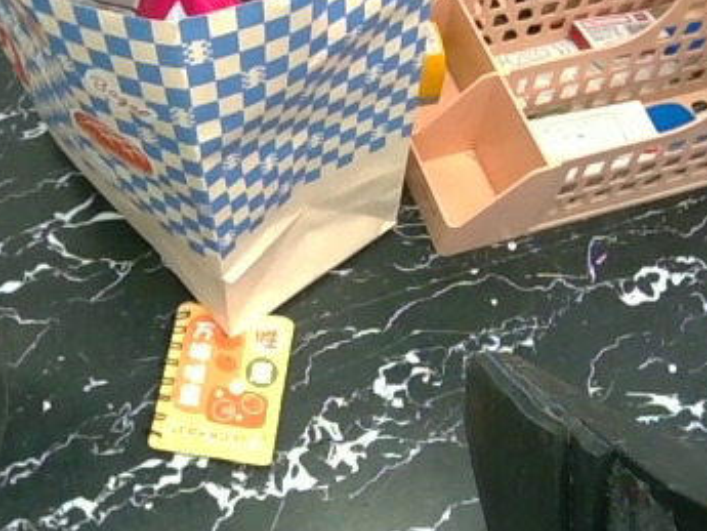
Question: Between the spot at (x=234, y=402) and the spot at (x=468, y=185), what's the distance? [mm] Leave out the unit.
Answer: 243

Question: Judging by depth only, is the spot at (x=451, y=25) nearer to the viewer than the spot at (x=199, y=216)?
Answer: No

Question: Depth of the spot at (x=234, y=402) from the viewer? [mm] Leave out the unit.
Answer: 520

